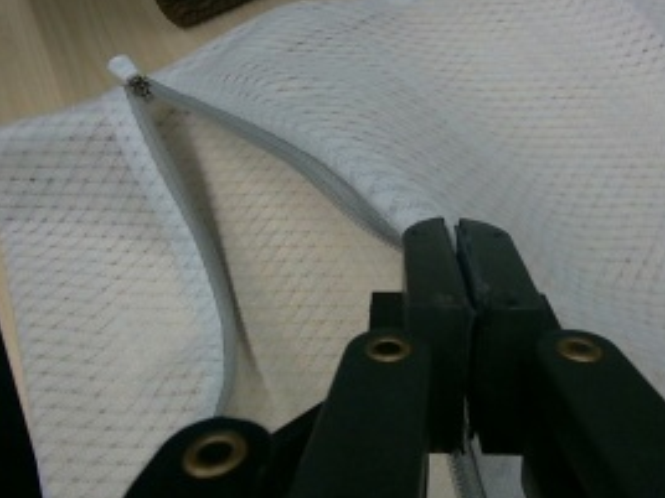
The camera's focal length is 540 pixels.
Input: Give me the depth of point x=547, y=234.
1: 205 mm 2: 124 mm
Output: 1
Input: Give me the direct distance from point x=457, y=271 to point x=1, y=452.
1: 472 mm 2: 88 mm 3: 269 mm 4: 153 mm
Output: 3
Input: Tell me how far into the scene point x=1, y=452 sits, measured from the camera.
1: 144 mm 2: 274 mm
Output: 2
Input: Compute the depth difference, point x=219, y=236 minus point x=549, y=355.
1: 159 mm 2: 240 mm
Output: 1
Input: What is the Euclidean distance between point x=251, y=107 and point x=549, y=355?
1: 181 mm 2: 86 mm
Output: 1
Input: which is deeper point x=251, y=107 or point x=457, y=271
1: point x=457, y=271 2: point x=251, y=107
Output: 2
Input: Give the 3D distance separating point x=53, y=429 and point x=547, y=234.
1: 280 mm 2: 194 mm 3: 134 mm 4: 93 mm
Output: 2
